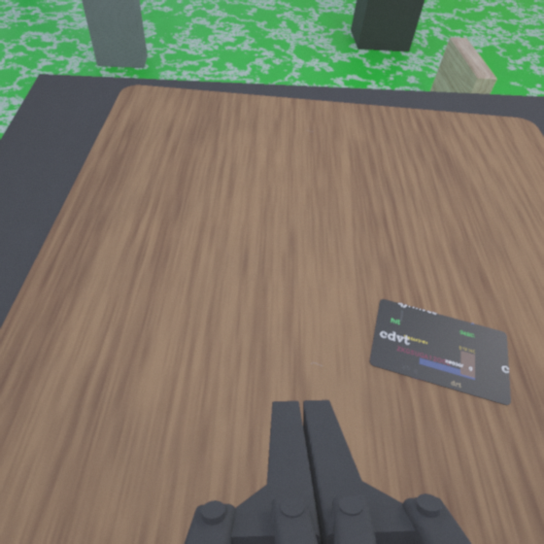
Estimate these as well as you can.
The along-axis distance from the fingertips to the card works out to 5.7in.
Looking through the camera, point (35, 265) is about 12.0in away.
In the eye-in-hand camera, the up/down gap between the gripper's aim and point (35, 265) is 0.3in up.
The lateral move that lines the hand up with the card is 4.1in to the right.
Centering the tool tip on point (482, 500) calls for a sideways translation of 4.0in to the right.
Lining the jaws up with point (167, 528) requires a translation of 2.2in to the left and 3.7in down.
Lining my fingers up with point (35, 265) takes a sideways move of 6.6in to the left.
